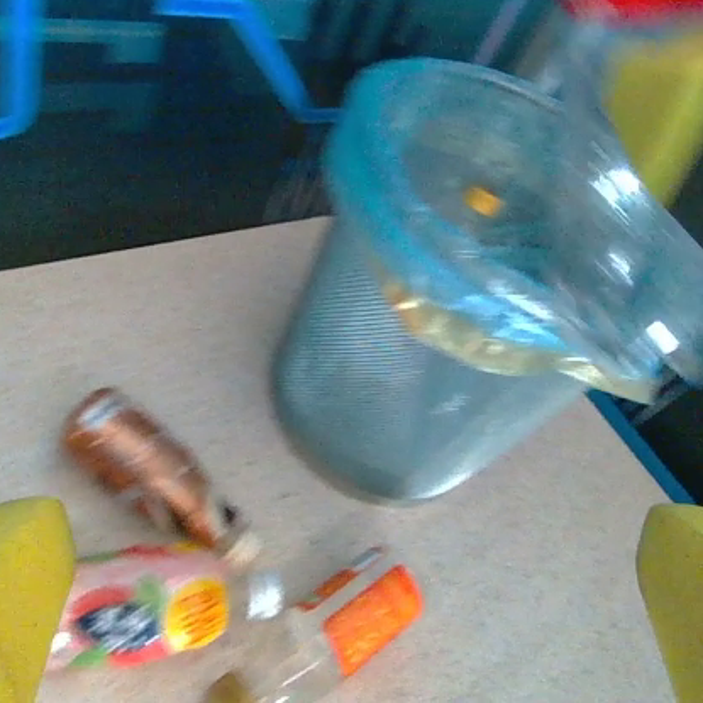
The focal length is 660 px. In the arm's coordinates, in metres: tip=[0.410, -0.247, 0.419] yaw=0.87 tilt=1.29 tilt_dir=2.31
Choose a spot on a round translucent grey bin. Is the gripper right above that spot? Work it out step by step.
Round translucent grey bin: at (378, 400)
Spot straight below the gripper: below the picture
Error right in the picture ≈ 0.131 m
Error up in the picture ≈ 0.239 m
Picture right, in the arm's axes = (cos(yaw), sin(yaw)) = (cos(0.87), sin(0.87)) = (0.645, 0.764)
Picture up, in the arm's axes = (-sin(yaw), cos(yaw)) = (-0.764, 0.645)
Move = error right × picture right + error up × picture up = 0.131 × (0.645, 0.764) + 0.239 × (-0.764, 0.645) = (-0.098, 0.254) m
New position = tip + move = (0.410, -0.247) + (-0.098, 0.254) = (0.312, 0.007) m
Distance to move = √((-0.098)² + 0.254²) = 0.272 m
Lined up (within 0.02 m)? 0.272 ≥ 0.02, so no
